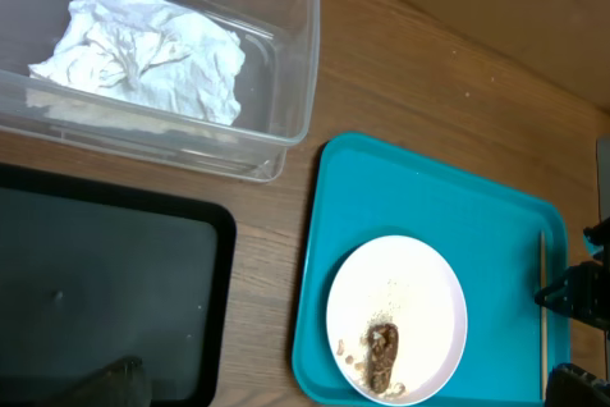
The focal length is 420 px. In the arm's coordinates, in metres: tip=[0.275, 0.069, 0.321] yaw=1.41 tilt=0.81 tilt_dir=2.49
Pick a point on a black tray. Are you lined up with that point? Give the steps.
Black tray: pixel (85, 263)
Spot straight below the gripper: (187, 339)
Error right in the picture ~ -0.090 m
Error up in the picture ~ 0.063 m
Picture right, in the arm's axes = (cos(yaw), sin(yaw)) = (cos(1.41), sin(1.41)) = (0.160, 0.987)
Picture up, in the arm's axes = (-sin(yaw), cos(yaw)) = (-0.987, 0.160)
Move = error right * picture right + error up * picture up = -0.090 * (0.160, 0.987) + 0.063 * (-0.987, 0.160) = (-0.077, -0.079) m
Goal = tip + move = (0.275, 0.069) + (-0.077, -0.079) = (0.198, -0.010) m
Length of the move = sqrt((-0.077)**2 + (-0.079)**2) = 0.110 m
Lined up (within 0.02 m)? 0.110 >= 0.02, so no
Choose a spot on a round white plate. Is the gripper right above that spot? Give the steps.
Round white plate: pixel (394, 287)
Spot straight below the gripper: (187, 339)
Error right in the picture ~ 0.218 m
Error up in the picture ~ 0.060 m
Picture right, in the arm's axes = (cos(yaw), sin(yaw)) = (cos(1.41), sin(1.41)) = (0.160, 0.987)
Picture up, in the arm's axes = (-sin(yaw), cos(yaw)) = (-0.987, 0.160)
Move = error right * picture right + error up * picture up = 0.218 * (0.160, 0.987) + 0.060 * (-0.987, 0.160) = (-0.024, 0.225) m
Goal = tip + move = (0.275, 0.069) + (-0.024, 0.225) = (0.251, 0.294) m
Length of the move = sqrt((-0.024)**2 + 0.225**2) = 0.226 m
Lined up (within 0.02 m)? 0.226 >= 0.02, so no
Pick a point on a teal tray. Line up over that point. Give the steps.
Teal tray: pixel (391, 192)
Spot straight below the gripper: (187, 339)
Error right in the picture ~ 0.221 m
Error up in the picture ~ 0.177 m
Picture right, in the arm's axes = (cos(yaw), sin(yaw)) = (cos(1.41), sin(1.41)) = (0.160, 0.987)
Picture up, in the arm's axes = (-sin(yaw), cos(yaw)) = (-0.987, 0.160)
Move = error right * picture right + error up * picture up = 0.221 * (0.160, 0.987) + 0.177 * (-0.987, 0.160) = (-0.139, 0.246) m
Goal = tip + move = (0.275, 0.069) + (-0.139, 0.246) = (0.136, 0.315) m
Length of the move = sqrt((-0.139)**2 + 0.246**2) = 0.283 m
Lined up already (within 0.02 m)? 0.283 >= 0.02, so no
